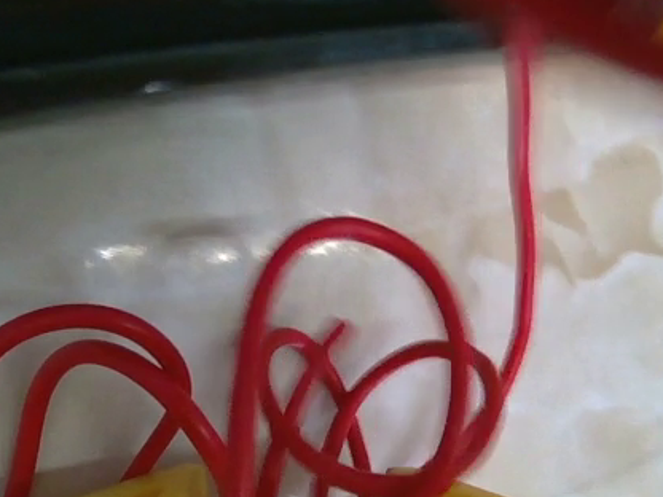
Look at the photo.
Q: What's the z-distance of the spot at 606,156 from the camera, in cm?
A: 13.9 centimeters
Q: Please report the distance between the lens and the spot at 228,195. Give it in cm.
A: 9.6 centimeters
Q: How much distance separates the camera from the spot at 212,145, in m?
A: 0.095 meters
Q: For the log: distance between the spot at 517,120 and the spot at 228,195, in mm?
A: 62 millimeters
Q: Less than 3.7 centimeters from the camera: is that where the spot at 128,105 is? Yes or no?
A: no
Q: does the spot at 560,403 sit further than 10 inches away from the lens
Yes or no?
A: no
